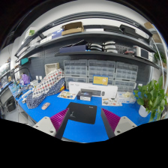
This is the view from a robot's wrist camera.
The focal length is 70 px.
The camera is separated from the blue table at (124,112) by 450 mm.
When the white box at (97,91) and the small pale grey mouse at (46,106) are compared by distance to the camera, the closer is the small pale grey mouse.
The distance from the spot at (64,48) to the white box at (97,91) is 577 mm.
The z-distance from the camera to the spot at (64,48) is 590 mm.
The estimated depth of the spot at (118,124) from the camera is 77 mm.
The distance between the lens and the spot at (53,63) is 952 mm.
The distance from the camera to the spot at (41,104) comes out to 556 mm.
